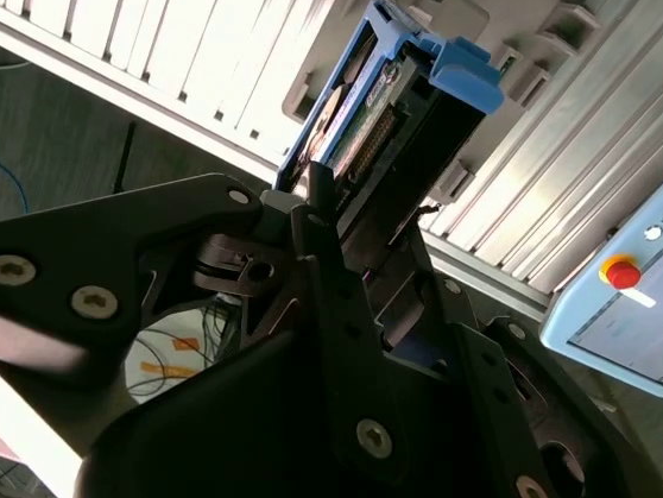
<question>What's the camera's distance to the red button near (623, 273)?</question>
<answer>485 millimeters.</answer>
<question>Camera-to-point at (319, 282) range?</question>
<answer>95 millimeters.</answer>
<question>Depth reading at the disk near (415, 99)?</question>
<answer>132 millimeters.</answer>
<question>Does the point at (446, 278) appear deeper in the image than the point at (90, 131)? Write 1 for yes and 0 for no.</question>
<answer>0</answer>
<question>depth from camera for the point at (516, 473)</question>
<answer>73 millimeters.</answer>
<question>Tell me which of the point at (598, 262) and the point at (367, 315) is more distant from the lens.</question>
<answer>The point at (598, 262).</answer>
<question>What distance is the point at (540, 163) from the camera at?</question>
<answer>487 millimeters.</answer>
